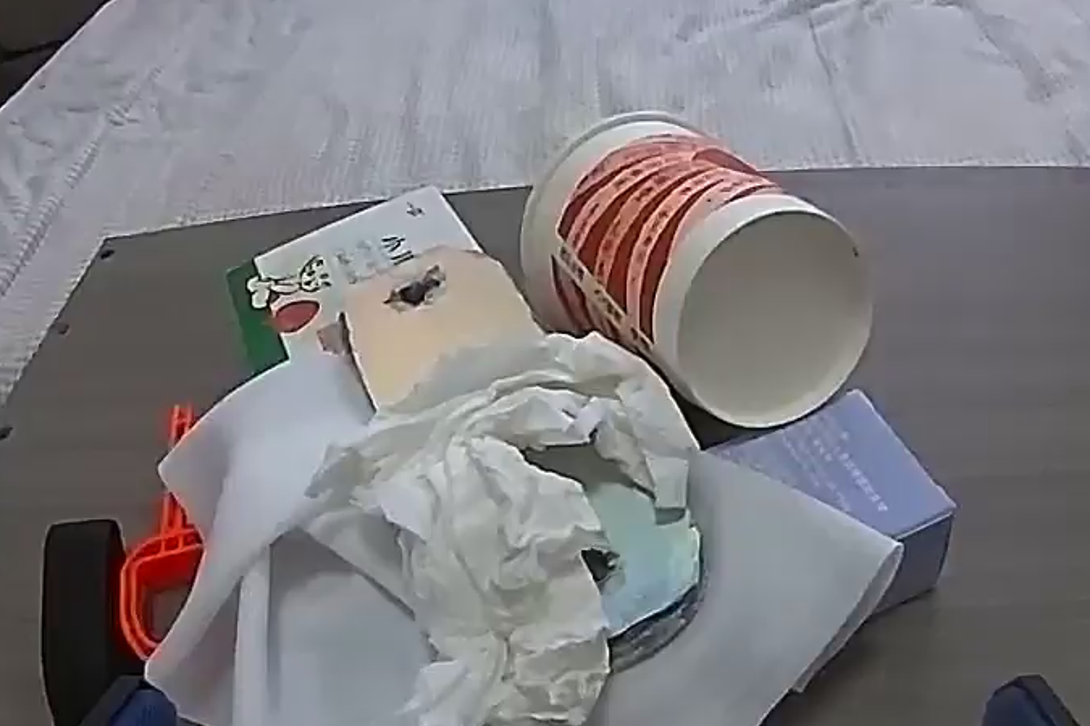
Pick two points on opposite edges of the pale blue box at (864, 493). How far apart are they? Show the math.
Physical size ~ 4.9 cm
Edge pixels: (792, 424), (941, 566)
Size in the image = sqrt((941 - 792)**2 + (566 - 424)**2) = 206 px
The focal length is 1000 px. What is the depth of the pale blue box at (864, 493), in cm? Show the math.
Depth = focal length * physical size / size in the image = 1000 * 4.9 / 206 = 23.8 cm
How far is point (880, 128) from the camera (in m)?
0.54
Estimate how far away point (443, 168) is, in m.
0.57
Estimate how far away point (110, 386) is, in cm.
33.5
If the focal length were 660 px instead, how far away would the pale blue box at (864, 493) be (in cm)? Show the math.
Depth = focal length * physical size / size in the image = 660 * 4.9 / 206 = 15.7 cm
